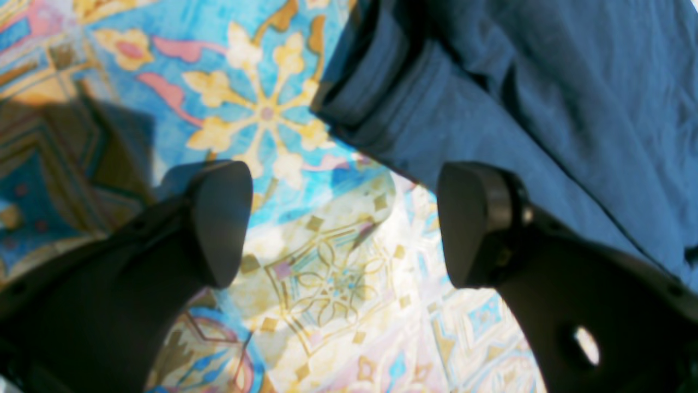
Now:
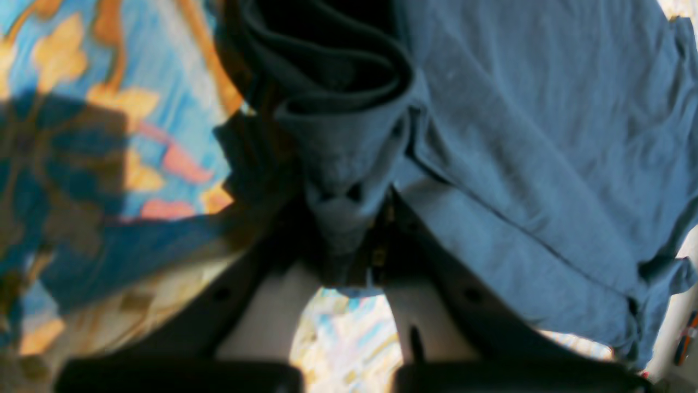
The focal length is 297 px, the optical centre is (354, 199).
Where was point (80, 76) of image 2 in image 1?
[300, 73]
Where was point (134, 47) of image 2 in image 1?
[328, 54]
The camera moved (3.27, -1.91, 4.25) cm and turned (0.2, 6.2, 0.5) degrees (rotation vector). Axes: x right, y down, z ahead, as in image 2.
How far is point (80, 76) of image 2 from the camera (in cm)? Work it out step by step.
In image 1: (300, 73)
Lens distortion: small
With the camera's turn undone = (300, 73) rotated by (-0.2, -6.2, -0.5) degrees = (265, 72)
Shift in x = 265 - 80 = 185 px
Pixels from centre = 265 - 354 = -89 px
Depth = (focal length × move right - pixels from centre × move ahead) / shift = (297 × 3.27 - (-89) × 4.25) / 185 = (971.19 - (-378.25)) / 185 = 1349.44 / 185 = 7.3 cm
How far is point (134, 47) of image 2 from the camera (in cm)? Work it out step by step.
In image 1: (328, 54)
Lens distortion: small
With the camera's turn undone = (328, 54) rotated by (-0.2, -6.2, -0.5) degrees = (294, 53)
Shift in x = 294 - 134 = 160 px
Pixels from centre = 294 - 354 = -60 px
Depth = (focal length × move right - pixels from centre × move ahead) / shift = (297 × 3.27 - (-60) × 4.25) / 160 = (971.19 - (-255)) / 160 = 1226.19 / 160 = 7.7 cm
